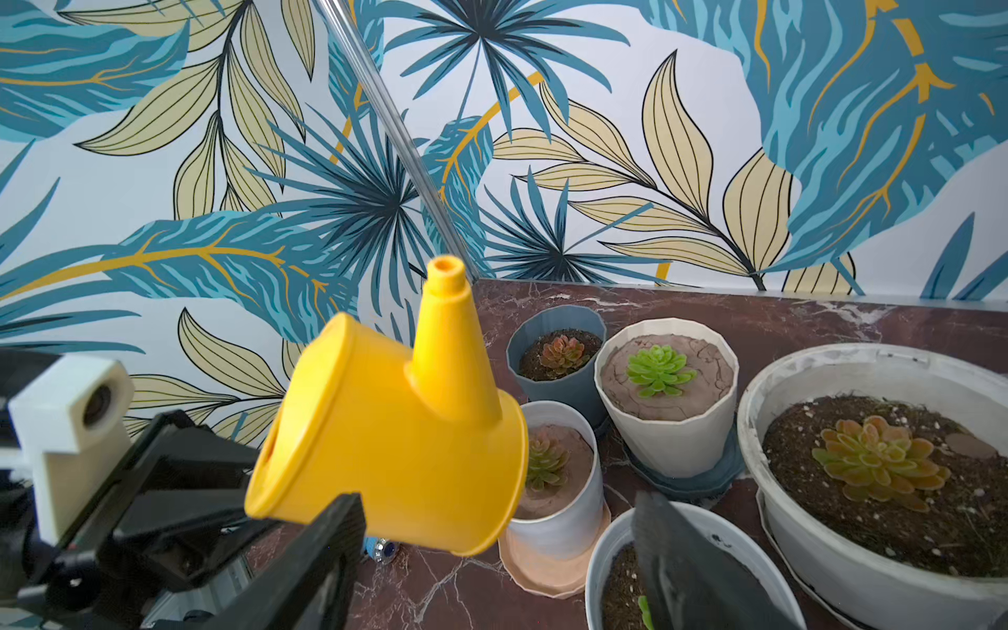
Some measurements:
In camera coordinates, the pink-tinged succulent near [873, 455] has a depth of 0.251 meters.
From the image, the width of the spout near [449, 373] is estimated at 0.032 meters.
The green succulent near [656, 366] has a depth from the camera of 0.369 meters.
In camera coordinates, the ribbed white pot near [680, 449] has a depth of 0.341 meters.
